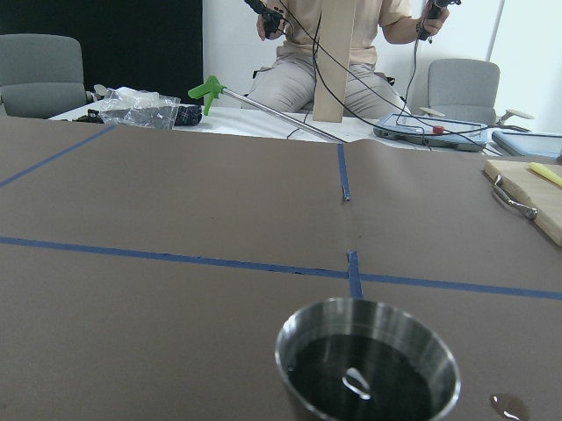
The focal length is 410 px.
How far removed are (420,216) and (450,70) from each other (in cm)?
213.5

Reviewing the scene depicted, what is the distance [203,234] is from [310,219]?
11.6 centimetres

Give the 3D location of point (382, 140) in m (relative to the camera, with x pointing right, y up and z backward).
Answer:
(0.279, 0.199, -1.128)

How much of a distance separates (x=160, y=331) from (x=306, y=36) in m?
1.57

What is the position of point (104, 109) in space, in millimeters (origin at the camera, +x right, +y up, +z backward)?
(-418, 244, -961)

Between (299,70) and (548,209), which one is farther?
(299,70)

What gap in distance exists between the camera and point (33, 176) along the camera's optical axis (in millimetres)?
504

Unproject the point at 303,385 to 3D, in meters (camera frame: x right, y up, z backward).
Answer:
(0.007, -0.057, -0.134)

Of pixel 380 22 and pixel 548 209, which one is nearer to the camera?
pixel 548 209

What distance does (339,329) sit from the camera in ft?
0.47

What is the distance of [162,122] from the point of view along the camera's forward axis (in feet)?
3.30

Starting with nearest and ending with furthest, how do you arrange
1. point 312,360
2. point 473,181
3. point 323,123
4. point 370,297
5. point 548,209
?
1. point 312,360
2. point 370,297
3. point 548,209
4. point 473,181
5. point 323,123

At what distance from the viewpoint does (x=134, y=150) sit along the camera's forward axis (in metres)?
0.61

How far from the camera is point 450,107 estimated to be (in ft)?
7.63

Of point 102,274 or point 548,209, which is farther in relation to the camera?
point 548,209

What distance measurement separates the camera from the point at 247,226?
418mm

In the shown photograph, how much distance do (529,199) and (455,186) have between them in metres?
0.09

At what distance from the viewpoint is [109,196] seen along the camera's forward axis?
0.47m

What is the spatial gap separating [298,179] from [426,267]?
22.9 cm

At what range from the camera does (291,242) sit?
1.291 ft

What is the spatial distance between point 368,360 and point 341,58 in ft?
3.92

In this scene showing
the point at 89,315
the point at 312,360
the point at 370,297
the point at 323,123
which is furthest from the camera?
the point at 323,123

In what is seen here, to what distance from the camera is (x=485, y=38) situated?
2340mm
